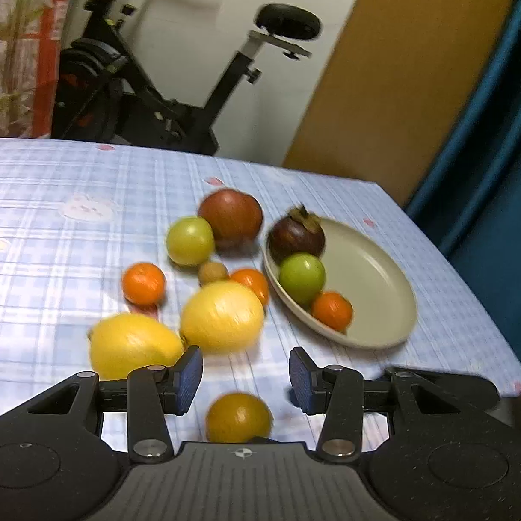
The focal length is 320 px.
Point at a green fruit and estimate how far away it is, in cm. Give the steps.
Pixel: (302, 276)
Endpoints: (281, 263), (321, 291)
Apparent span = √((321 - 281)² + (291 - 263)²) = 49 px
True span ≈ 4.6 cm
Depth = focal length · true span / apparent span = 320 · 4.6 / 49 = 30.0 cm
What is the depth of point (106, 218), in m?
0.323
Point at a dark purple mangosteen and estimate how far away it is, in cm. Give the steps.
Pixel: (295, 240)
Endpoints: (266, 240), (322, 228)
Apparent span = √((322 - 266)² + (240 - 228)²) = 57 px
True span ≈ 6.1 cm
Depth = focal length · true span / apparent span = 320 · 6.1 / 57 = 34.2 cm
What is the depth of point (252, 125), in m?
1.284
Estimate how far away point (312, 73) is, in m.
1.111
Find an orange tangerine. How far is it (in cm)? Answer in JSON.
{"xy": [332, 310], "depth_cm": 28.2}
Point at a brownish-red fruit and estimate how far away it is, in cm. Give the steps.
Pixel: (231, 218)
Endpoints: (217, 189), (248, 245)
Apparent span = √((248 - 217)² + (245 - 189)²) = 64 px
True span ≈ 6.6 cm
Depth = focal length · true span / apparent span = 320 · 6.6 / 64 = 33.0 cm
